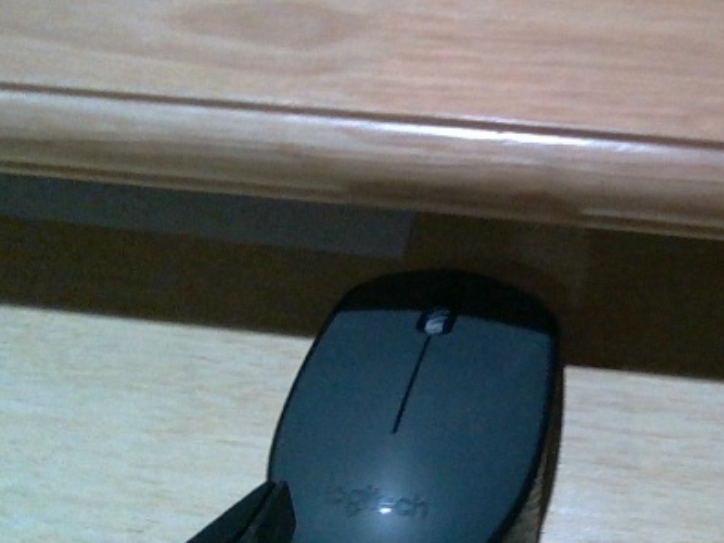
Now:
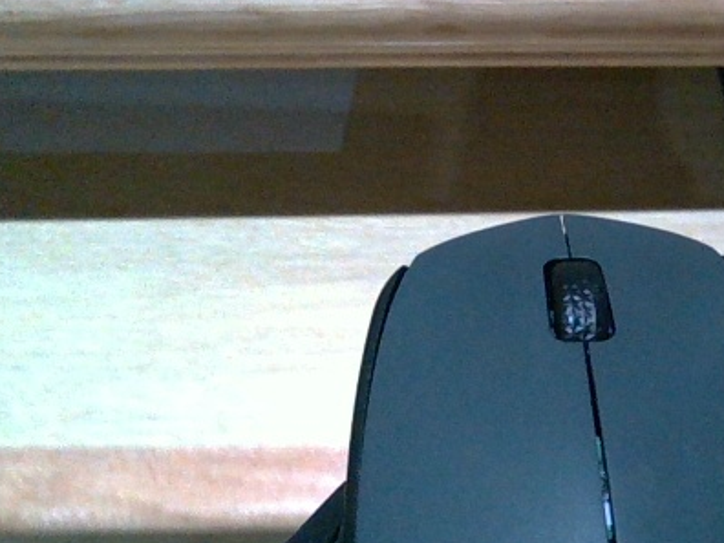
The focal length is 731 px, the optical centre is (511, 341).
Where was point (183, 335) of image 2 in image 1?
[189, 493]
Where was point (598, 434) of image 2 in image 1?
moved
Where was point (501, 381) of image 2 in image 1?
moved
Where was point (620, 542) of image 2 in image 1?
moved
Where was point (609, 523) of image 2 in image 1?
moved
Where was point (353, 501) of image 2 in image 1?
on the gripper
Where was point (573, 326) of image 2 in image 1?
moved
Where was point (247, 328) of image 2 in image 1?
hidden
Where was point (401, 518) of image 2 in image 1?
moved
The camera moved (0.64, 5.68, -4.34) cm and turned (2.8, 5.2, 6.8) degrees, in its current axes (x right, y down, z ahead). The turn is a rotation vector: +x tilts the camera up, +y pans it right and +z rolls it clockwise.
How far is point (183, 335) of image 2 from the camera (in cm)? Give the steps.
In image 1: (189, 493)
Lens distortion: small
With the camera's turn undone = (189, 493) rotated by (-2.8, -5.2, -6.8) degrees = (126, 582)
Shift in y = 582 − 335 = 247 px
Pixels from centre = 582 − 341 = 241 px
Depth = (focal length × move down − pixels from centre × move ahead) / shift = (731 × 5.68 − 241 × (-4.34)) / 247 = (4152.08 − (-1045.94)) / 247 = 5198.02 / 247 = 21.0 cm
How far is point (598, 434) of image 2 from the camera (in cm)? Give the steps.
In image 1: it moved, so can't triangulate
Depth by eye ≈ 8.3 cm
